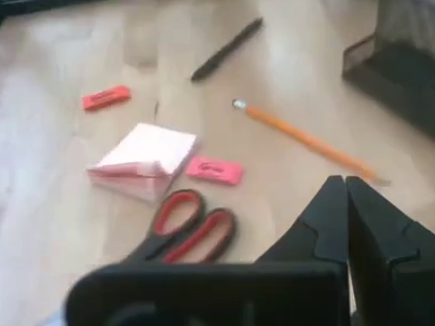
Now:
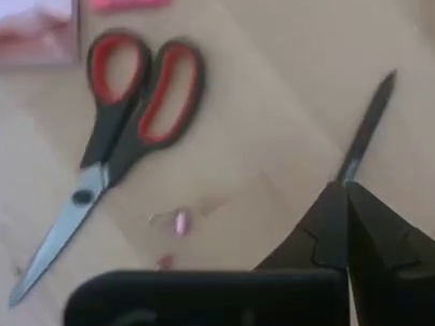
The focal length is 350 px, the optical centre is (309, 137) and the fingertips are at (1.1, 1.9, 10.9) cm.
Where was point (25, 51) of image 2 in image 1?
[134, 184]
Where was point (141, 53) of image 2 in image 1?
[198, 210]
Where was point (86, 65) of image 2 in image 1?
[160, 205]
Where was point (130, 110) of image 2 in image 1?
[168, 243]
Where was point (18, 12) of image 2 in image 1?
[146, 161]
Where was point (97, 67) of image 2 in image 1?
[166, 209]
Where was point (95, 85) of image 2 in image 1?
[156, 219]
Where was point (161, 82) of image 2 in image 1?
[199, 233]
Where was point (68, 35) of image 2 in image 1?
[163, 183]
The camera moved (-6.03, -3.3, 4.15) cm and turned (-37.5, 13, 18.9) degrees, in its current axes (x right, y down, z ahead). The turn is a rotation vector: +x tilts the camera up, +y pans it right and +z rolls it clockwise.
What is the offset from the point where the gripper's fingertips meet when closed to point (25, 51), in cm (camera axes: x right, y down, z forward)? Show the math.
Same point in image 1: (134, 184)
Lens distortion: small, but the parallax is too slight for a reliable depth
Depth by eye ≈ 21.3 cm
Right of the camera ≈ -17.5 cm
Down from the camera ≈ -5.3 cm
Offset = (right, down, depth) - fingertips = (-17.5, -5.3, 21.3) - (1.1, 1.9, 10.9) = (-18.6, -7.2, 10.4) cm
Between the fingers? no
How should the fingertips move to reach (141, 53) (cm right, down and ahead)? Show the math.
Same point in image 1: (198, 210)
Lens distortion: small
Without the rotation = (198, 210) rotated by (37.5, -13, -18.9) degrees = (86, 23)
Parallax in x = 86 - 141 = -55 px
Pixels from centre = 86 - 309 = -223 px
Depth = (focal length · move right - pixels from centre · move ahead) / parallax = (350 · (-6.03) - (-223) · 4.15) / (-55) = (-2110.5 - (-925.45)) / (-55) = -1185.05 / (-55) = 21.5 cm
Right of the camera = (x - centre x) · depth / focal length = (141 - 309) · 21.5 / 350 = -10.3 cm
Down from the camera = (y - centre y) · depth / focal length = (53 - 137) · 21.5 / 350 = -5.2 cm
Offset = (right, down, depth) - fingertips = (-10.3, -5.2, 21.5) - (1.1, 1.9, 10.9) = (-11.4, -7.1, 10.6) cm
Between the fingers? no
